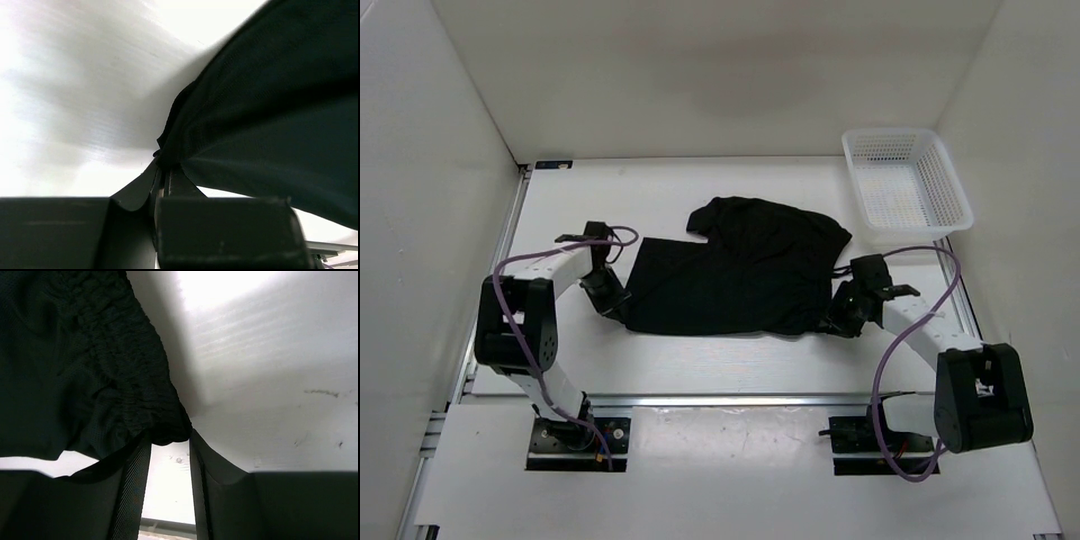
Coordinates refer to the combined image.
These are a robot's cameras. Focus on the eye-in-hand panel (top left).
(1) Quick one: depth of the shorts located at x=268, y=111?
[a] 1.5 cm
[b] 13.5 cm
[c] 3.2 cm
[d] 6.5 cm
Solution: [b] 13.5 cm
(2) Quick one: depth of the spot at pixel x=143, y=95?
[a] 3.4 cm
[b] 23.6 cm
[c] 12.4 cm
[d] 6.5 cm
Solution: [c] 12.4 cm
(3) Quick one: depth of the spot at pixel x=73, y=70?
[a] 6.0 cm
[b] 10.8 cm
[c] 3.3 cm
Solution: [b] 10.8 cm
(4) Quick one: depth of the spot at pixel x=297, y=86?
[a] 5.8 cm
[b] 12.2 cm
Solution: [b] 12.2 cm
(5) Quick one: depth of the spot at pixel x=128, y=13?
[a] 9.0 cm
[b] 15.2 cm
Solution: [a] 9.0 cm
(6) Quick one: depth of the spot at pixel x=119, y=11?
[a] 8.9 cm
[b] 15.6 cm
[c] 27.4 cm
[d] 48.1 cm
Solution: [a] 8.9 cm
